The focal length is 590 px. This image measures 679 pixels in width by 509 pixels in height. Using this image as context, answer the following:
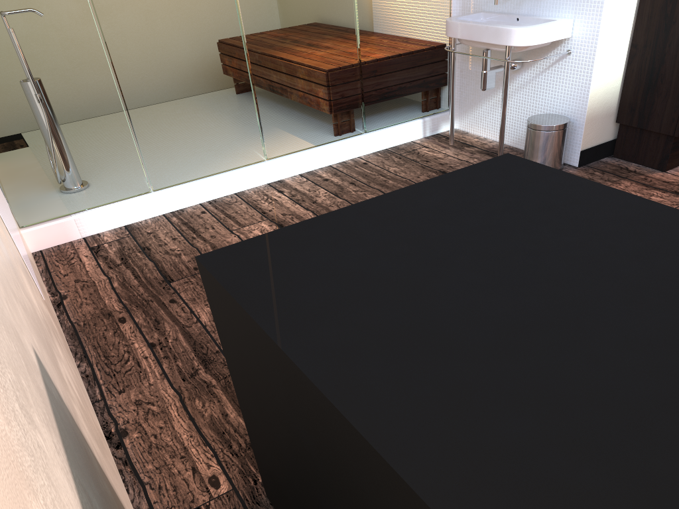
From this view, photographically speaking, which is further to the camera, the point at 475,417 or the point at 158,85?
the point at 158,85

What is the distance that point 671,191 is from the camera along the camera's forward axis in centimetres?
293

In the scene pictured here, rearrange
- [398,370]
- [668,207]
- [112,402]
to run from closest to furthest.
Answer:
1. [398,370]
2. [668,207]
3. [112,402]

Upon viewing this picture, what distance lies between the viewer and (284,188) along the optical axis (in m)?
3.38

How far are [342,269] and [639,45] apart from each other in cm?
276

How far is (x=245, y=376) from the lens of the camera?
1.15m

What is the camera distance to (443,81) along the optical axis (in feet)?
12.6

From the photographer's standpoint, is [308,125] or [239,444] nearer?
[239,444]

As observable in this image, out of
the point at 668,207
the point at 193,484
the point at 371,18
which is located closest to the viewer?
the point at 668,207

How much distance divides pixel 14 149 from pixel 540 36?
2.57m

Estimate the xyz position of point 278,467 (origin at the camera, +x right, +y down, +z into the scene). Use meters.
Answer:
(-0.13, 0.41, 1.26)

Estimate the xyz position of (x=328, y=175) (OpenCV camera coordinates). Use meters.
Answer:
(-0.07, -0.61, 3.50)

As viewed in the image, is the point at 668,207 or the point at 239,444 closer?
the point at 668,207

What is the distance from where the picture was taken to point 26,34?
8.32ft

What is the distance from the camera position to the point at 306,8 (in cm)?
315

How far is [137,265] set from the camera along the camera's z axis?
108 inches

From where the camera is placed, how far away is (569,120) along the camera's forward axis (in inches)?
127

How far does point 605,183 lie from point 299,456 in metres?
2.63

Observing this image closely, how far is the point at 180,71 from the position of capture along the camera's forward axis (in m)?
2.94

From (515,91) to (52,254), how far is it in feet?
8.89

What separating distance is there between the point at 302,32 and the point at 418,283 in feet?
8.64

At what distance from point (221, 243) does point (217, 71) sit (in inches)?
36.3

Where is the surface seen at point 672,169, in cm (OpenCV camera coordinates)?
(179, -58, 316)
